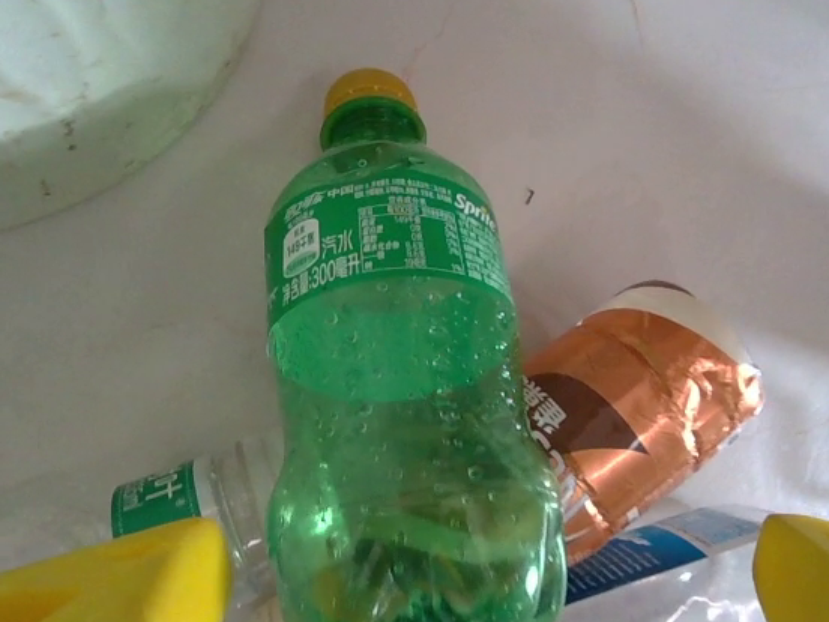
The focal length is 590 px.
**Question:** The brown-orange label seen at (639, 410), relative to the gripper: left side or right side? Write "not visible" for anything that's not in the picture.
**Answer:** right

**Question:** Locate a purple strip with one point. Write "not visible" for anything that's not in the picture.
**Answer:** not visible

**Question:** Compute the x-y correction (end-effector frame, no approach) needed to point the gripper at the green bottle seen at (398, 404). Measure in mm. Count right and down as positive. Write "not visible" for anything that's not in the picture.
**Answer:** [-18, -7]

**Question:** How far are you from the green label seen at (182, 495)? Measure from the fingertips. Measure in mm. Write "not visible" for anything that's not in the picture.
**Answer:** 88

